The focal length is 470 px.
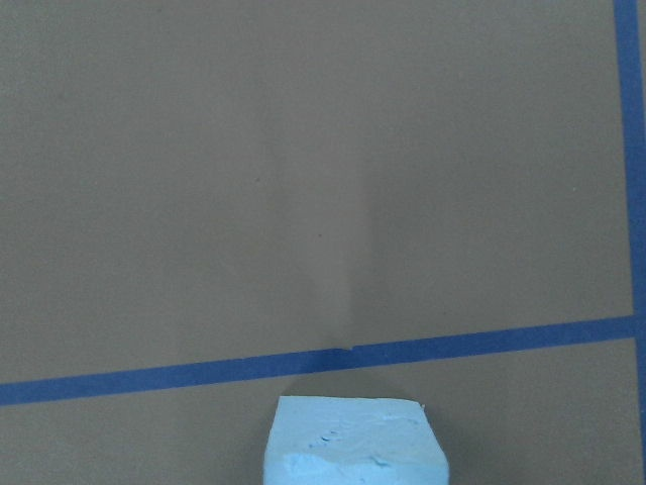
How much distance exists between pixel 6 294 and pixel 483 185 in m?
0.214

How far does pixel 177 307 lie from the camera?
206 millimetres

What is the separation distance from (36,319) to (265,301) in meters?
0.101

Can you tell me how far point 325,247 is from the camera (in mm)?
205

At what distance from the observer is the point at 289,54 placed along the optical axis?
199 mm

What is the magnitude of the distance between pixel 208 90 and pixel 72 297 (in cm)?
10.8

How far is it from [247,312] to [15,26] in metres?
0.157

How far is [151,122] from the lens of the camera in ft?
0.658

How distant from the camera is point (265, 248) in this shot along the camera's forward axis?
205mm

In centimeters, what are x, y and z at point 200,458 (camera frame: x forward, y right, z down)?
(21.0, -5.5, 9.6)

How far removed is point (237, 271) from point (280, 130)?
2.50 inches

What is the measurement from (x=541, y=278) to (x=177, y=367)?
0.166 metres

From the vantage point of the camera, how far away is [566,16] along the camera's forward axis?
0.199m

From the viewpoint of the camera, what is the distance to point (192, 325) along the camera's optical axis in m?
0.206

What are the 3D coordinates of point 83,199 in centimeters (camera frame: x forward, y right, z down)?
(20.2, -10.4, -1.9)

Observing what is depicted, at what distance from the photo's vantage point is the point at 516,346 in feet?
0.682

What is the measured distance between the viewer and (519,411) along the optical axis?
21.0cm

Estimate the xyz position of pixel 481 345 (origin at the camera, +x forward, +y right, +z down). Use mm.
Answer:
(208, 71, 45)
